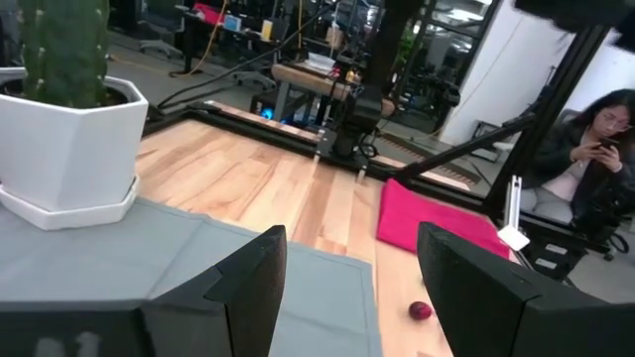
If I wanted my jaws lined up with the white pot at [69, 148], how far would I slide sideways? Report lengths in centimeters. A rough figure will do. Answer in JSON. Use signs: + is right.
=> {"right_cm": -24}
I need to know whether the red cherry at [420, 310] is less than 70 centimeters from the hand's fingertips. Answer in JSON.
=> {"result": true}
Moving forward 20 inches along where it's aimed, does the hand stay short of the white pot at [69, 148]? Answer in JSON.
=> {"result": false}
